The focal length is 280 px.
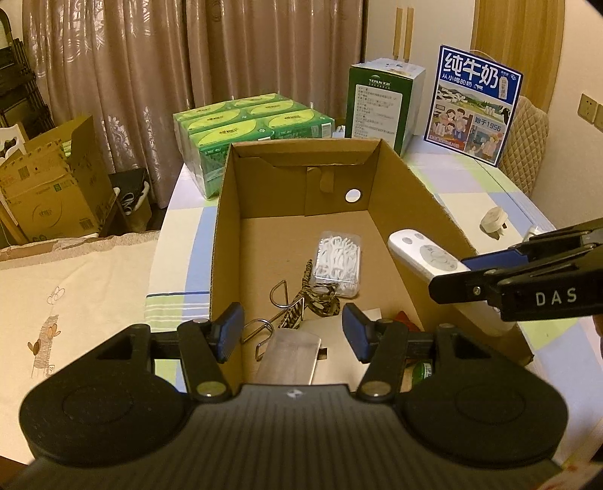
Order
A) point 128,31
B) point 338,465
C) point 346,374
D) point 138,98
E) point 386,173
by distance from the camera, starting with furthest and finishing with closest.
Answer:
point 138,98, point 128,31, point 386,173, point 346,374, point 338,465

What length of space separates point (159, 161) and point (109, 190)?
20.11 inches

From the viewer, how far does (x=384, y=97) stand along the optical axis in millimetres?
459

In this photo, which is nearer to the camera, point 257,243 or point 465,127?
point 257,243

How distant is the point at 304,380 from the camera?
22.9 centimetres

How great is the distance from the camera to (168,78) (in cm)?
115.4

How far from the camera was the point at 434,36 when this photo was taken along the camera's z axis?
651 millimetres

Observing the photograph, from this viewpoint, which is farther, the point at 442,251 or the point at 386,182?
the point at 386,182

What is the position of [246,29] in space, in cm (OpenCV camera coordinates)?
(-23.4, -103.1, 108.1)

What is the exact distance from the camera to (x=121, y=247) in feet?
2.451

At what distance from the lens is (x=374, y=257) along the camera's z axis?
372 mm

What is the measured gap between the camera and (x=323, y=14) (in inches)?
40.64

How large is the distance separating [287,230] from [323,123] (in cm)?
22.8

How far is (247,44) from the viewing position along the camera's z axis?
3.731ft

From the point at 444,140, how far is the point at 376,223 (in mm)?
435

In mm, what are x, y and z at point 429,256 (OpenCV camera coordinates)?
(94, 12, 180)

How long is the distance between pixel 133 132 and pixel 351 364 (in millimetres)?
1599

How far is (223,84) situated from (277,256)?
3.963 feet

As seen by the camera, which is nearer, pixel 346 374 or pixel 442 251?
pixel 442 251

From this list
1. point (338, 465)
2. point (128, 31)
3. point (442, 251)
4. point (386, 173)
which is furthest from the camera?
point (128, 31)

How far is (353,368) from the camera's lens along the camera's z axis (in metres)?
0.242

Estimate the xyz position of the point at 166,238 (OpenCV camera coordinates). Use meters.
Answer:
(-0.194, -0.002, 0.396)

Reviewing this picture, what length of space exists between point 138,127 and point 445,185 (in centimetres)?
150.3
